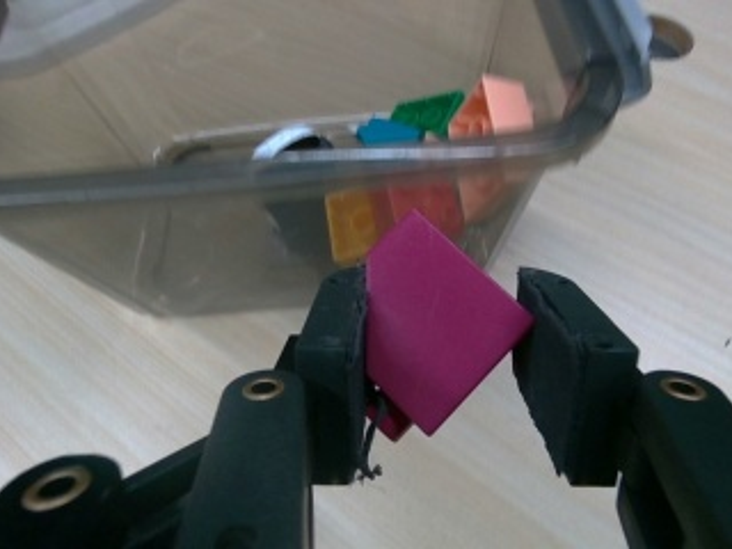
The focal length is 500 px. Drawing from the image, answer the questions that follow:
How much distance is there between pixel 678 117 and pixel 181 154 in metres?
0.316

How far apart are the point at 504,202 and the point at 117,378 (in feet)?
0.668

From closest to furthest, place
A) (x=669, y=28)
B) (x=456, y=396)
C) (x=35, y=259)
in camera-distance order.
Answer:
(x=456, y=396) < (x=35, y=259) < (x=669, y=28)

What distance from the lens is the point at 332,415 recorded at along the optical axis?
0.246 feet

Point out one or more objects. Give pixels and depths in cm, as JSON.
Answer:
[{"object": "magenta block", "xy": [438, 328], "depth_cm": 9.0}]

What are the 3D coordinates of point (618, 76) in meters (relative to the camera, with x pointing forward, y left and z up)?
(0.148, -0.078, 0.061)

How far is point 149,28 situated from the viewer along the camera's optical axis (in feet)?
0.865

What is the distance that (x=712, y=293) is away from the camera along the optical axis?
247mm

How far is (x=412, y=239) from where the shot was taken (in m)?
0.095

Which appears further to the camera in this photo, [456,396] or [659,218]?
[659,218]

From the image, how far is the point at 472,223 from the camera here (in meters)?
0.201

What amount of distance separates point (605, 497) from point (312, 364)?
195mm

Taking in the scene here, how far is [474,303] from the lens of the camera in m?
0.090

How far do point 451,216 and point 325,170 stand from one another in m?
0.073

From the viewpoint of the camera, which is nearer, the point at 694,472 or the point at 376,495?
the point at 694,472

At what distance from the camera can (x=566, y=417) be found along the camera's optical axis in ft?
0.246

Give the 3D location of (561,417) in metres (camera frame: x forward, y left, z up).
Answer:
(0.076, -0.031, -0.023)

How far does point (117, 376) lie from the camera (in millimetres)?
255
